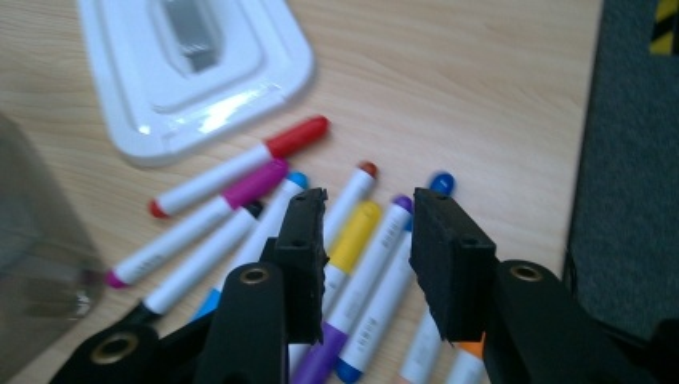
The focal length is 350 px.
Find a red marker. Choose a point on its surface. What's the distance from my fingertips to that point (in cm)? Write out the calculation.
Where the fingertips would meet: pixel (366, 212), depth ~ 11.2 cm
Red marker: pixel (298, 136), depth ~ 24.3 cm
Forward = object depth - fingertip depth = 24.3 - 11.2 = 13.1 cm
Right of the fingertips ~ -3.7 cm
Down from the fingertips ~ -4.5 cm
Distance = sqrt(forward**2 + right**2 + down**2) = sqrt(13.1**2 + (-3.7)**2 + (-4.5)**2) = 14.3 cm
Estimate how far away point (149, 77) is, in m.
0.28
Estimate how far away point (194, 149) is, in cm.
25.9
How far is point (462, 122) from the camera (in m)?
0.25
